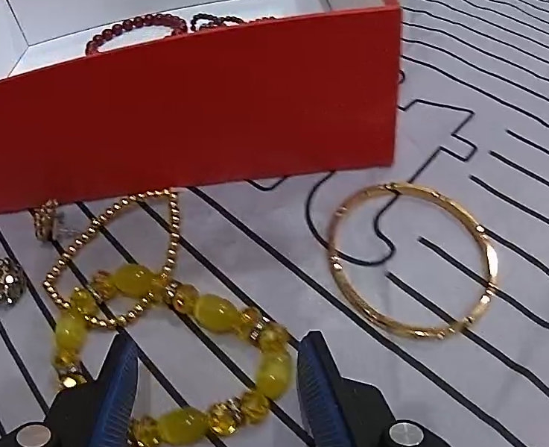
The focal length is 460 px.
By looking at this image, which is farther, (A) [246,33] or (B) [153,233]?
(B) [153,233]

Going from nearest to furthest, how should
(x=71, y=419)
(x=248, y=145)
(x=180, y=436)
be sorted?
(x=71, y=419)
(x=180, y=436)
(x=248, y=145)

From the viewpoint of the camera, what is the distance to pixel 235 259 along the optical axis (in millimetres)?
159

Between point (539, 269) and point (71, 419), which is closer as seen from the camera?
point (71, 419)

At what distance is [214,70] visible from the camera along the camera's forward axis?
138 millimetres

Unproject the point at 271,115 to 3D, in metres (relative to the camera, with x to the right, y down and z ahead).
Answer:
(-0.001, -0.037, 0.154)

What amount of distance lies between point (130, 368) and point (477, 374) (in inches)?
3.85

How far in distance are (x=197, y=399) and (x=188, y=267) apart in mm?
48

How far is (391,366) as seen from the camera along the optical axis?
0.128 metres

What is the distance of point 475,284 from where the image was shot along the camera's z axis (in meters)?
0.141

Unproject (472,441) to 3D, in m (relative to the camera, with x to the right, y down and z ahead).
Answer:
(0.057, 0.059, 0.110)

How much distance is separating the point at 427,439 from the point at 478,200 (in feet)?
0.360

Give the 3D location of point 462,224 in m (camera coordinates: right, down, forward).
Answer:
(0.068, 0.000, 0.156)

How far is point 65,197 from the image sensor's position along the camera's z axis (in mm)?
180

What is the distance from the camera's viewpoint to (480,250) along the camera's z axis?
0.149 m

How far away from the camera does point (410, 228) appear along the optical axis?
0.159m

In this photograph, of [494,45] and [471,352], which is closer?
[471,352]

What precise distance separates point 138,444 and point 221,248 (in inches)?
2.85

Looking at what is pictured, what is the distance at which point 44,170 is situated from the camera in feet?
0.545

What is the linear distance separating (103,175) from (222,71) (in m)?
0.067

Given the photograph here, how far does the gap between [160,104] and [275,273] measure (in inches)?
2.68

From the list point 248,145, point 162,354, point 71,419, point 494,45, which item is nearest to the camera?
point 71,419

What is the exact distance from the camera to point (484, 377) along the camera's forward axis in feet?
0.399
